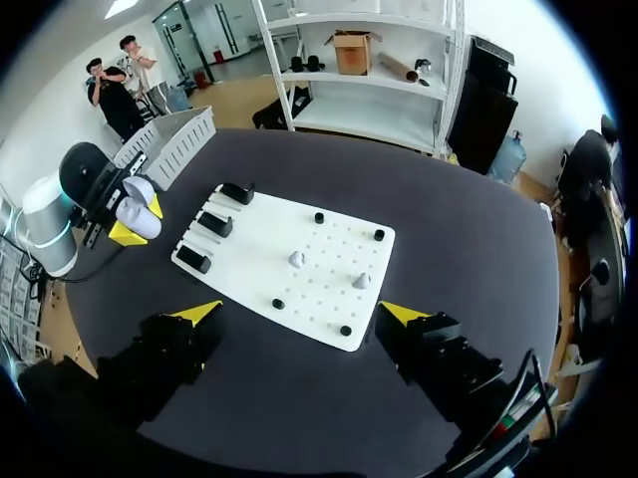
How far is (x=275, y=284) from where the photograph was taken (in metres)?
0.245

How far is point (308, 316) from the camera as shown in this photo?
0.725 ft

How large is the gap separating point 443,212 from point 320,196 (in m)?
0.188

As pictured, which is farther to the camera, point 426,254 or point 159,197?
point 159,197

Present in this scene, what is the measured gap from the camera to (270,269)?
0.841 feet

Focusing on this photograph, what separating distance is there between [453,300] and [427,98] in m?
1.748

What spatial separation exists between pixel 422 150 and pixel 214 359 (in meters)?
1.527

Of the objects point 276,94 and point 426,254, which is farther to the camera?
point 276,94

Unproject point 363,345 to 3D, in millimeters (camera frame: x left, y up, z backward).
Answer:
(-61, -122, -199)

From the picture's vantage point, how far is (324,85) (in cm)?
155.1

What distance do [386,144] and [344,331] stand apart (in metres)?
0.327

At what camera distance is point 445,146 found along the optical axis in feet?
3.716

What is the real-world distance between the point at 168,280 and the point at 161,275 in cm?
2.2

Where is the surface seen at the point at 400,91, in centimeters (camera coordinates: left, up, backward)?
(-76.1, 115.4, -130.9)

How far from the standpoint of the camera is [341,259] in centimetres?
24.9

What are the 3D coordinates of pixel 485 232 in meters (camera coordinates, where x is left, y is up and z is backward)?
(-0.272, 0.000, -0.235)

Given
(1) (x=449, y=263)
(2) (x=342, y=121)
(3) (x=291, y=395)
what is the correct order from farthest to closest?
(2) (x=342, y=121)
(1) (x=449, y=263)
(3) (x=291, y=395)

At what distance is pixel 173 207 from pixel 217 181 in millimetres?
104

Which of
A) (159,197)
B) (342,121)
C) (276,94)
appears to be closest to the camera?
(159,197)

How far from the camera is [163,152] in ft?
1.125

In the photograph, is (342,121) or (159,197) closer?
(159,197)

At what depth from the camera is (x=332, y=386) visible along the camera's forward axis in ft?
0.591

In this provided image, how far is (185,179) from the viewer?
391 millimetres
